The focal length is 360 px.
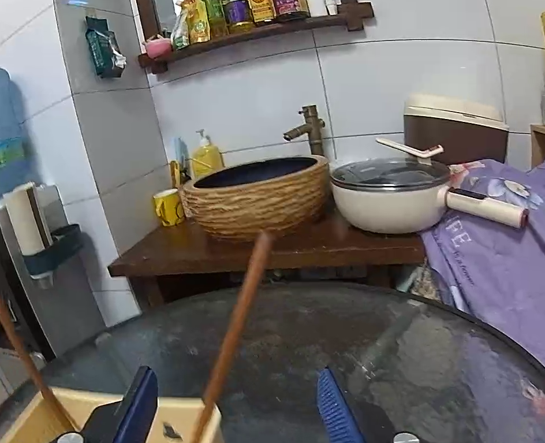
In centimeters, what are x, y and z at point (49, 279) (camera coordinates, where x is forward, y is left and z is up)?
(79.7, 58.6, -13.4)

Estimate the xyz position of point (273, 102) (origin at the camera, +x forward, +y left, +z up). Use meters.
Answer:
(1.121, -0.011, 0.390)

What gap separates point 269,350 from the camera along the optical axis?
18.11 inches

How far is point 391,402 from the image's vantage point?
0.335m

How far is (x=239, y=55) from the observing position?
3.572 ft

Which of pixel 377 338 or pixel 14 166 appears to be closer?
pixel 377 338

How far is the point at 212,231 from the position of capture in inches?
34.30

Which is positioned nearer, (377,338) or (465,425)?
(465,425)

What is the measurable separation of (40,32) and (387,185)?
100.3 cm

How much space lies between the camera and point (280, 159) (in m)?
1.070

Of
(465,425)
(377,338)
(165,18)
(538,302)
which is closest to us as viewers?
(465,425)

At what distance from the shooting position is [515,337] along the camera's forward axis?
20.28 inches

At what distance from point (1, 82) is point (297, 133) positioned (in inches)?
34.53

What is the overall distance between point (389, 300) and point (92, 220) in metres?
0.824

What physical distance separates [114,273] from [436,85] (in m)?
1.113

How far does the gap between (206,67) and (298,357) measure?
1.015m

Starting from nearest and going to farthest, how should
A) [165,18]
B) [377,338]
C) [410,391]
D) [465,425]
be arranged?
1. [465,425]
2. [410,391]
3. [377,338]
4. [165,18]

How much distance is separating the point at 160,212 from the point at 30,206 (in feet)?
1.516

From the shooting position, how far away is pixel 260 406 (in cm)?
36.4

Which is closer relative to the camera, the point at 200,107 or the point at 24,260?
the point at 24,260

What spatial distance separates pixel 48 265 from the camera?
0.770 m

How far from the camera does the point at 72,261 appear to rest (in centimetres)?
95.9

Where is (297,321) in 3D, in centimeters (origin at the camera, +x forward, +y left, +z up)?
(51.9, -3.8, -14.8)
